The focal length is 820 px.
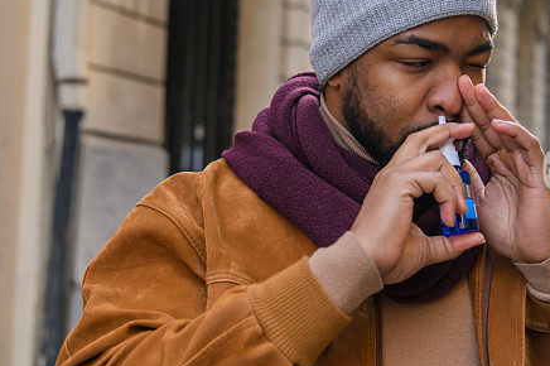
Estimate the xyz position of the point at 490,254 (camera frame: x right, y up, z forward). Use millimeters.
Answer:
(392, -130, 1479)

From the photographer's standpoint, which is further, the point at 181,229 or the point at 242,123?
the point at 242,123

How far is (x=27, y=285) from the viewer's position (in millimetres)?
5941

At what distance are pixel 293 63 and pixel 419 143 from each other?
22.6 feet

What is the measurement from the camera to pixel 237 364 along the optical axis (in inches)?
46.2

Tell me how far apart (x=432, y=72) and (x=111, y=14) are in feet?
16.6

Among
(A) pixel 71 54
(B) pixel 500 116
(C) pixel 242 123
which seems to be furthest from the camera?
(C) pixel 242 123

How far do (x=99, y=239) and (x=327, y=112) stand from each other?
4743 millimetres

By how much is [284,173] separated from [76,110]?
4640 millimetres

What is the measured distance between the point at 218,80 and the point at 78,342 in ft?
22.6

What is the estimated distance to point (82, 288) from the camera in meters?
1.48

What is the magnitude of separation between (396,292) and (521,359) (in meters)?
0.24

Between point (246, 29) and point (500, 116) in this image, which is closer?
point (500, 116)

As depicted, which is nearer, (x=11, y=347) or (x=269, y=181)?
(x=269, y=181)

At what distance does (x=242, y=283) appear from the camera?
1.37 metres

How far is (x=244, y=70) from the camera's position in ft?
27.5

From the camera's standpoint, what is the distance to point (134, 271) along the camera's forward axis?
1.42 metres

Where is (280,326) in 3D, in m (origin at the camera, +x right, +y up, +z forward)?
(0.01, -0.21, 1.18)

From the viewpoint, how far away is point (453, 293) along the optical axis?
4.81ft

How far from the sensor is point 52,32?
602 cm

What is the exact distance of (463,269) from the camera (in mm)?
1435

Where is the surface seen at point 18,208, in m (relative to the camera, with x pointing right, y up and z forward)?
(-1.85, -0.19, 6.02)

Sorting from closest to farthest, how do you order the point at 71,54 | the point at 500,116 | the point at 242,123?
1. the point at 500,116
2. the point at 71,54
3. the point at 242,123
